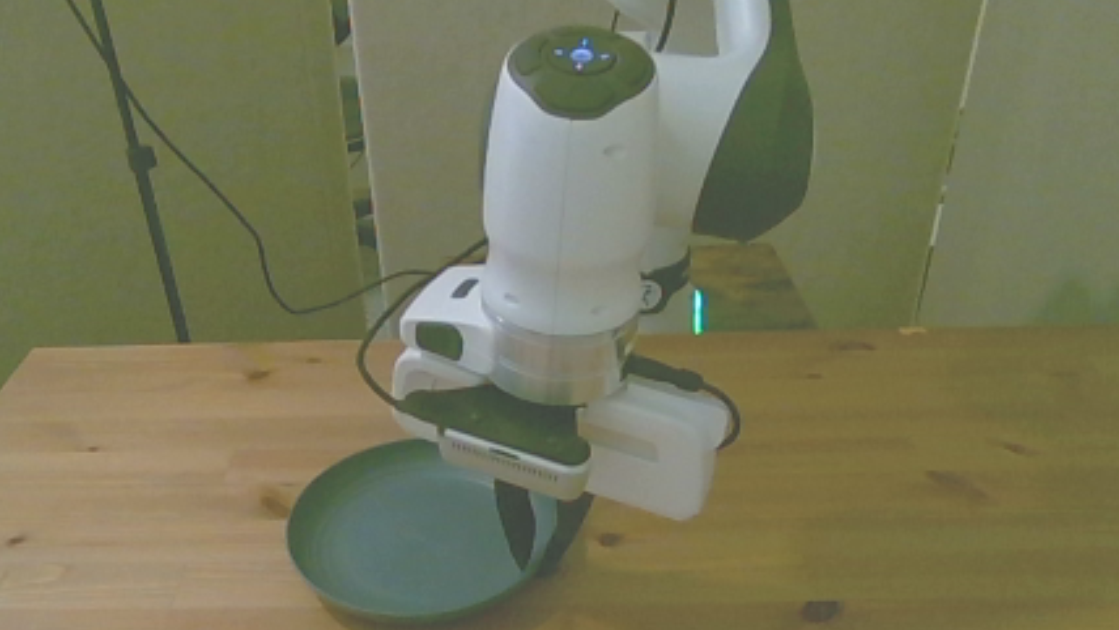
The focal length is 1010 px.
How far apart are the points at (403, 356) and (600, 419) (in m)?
0.121
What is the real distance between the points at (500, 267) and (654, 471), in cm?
14.9
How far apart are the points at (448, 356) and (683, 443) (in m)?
0.139
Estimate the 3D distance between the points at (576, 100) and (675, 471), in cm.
21.7
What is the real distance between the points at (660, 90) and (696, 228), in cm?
11.3
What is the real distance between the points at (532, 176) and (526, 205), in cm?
1.5
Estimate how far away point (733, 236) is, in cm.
56.8
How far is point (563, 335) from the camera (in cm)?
51.7
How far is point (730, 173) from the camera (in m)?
0.534
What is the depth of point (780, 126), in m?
0.524
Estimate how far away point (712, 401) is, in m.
0.547
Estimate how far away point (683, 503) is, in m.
0.577
